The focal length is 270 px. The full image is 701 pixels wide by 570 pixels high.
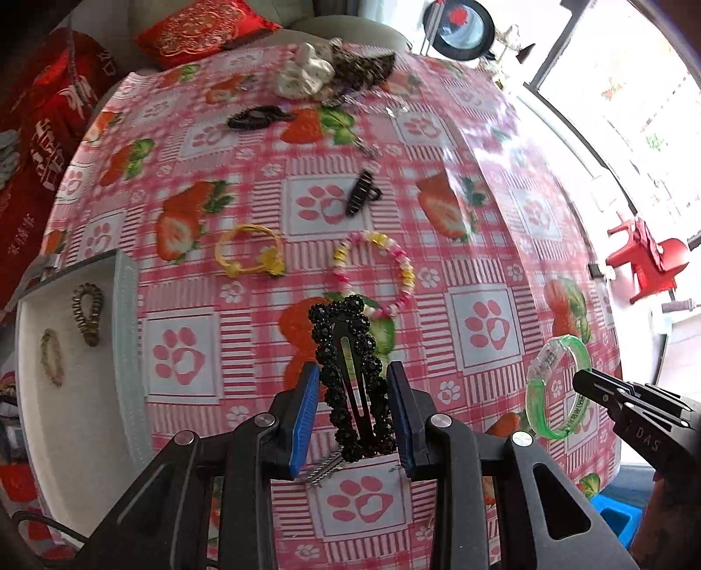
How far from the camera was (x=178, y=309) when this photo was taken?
18.3cm

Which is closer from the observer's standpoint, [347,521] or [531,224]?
[347,521]

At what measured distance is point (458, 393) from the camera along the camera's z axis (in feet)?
0.631

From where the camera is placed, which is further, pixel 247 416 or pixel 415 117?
pixel 415 117

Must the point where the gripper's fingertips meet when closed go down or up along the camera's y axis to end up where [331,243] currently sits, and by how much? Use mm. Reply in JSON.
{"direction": "up", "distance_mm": 80}

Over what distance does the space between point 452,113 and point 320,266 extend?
0.305 metres

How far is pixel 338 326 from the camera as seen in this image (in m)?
0.128

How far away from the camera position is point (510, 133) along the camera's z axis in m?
0.313

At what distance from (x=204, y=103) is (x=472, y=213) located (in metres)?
0.375

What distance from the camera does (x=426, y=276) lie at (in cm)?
21.7

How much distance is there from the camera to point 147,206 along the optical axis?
0.671 feet

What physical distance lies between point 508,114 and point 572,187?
17.0 cm

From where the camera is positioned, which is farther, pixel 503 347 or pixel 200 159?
pixel 200 159

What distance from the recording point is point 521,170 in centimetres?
28.5

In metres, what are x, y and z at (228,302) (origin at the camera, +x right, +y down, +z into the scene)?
(-0.095, 0.002, 0.190)

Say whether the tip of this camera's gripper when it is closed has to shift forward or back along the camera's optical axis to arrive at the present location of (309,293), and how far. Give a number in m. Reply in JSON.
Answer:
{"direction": "forward", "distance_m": 0.070}

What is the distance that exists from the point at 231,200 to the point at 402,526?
0.313m

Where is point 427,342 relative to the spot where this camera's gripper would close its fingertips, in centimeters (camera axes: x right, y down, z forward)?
(5.7, -0.2, 7.0)

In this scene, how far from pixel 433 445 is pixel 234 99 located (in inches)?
16.15

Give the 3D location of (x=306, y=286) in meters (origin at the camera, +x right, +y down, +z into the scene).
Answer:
(-0.035, -0.010, 0.202)

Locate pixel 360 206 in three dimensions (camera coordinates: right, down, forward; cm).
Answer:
(0.6, -7.9, 21.9)

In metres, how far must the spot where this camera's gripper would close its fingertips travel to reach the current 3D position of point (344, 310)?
0.030

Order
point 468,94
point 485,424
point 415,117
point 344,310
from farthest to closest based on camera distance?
point 468,94 > point 415,117 > point 485,424 > point 344,310

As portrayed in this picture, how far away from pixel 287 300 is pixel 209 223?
103 mm

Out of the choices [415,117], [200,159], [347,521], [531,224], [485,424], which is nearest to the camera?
[347,521]

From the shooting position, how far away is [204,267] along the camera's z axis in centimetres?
19.5

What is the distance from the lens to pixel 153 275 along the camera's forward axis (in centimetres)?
18.7
